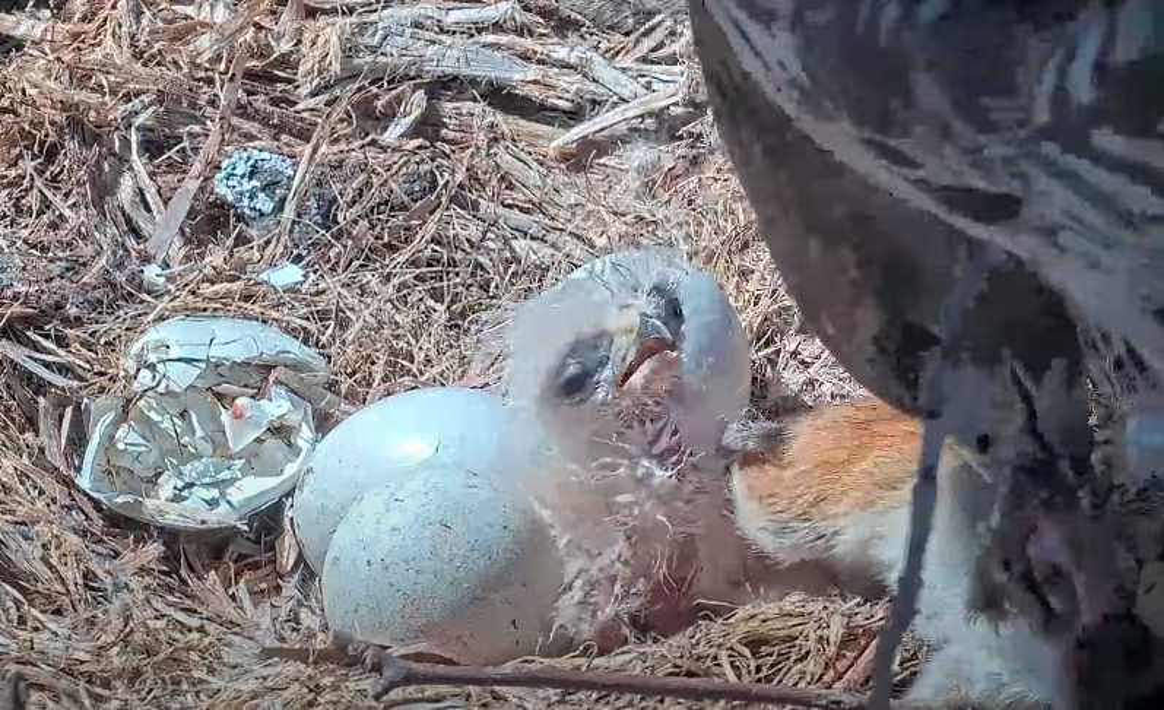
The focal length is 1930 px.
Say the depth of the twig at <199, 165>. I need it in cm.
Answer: around 53.8 centimeters
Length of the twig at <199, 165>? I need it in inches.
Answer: around 2.5 inches
